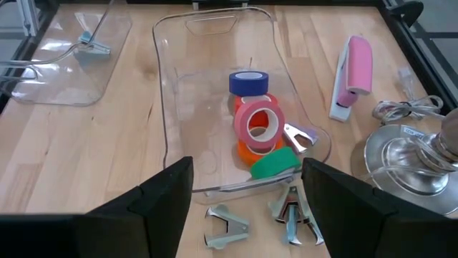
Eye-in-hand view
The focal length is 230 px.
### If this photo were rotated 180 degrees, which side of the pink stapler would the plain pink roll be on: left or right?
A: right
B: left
A

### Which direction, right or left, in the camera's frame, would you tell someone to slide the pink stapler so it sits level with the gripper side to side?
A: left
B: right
A

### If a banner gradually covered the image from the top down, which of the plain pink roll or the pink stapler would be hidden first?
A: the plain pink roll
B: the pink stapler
B

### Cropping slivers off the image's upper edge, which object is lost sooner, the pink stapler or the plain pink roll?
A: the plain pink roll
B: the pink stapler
B

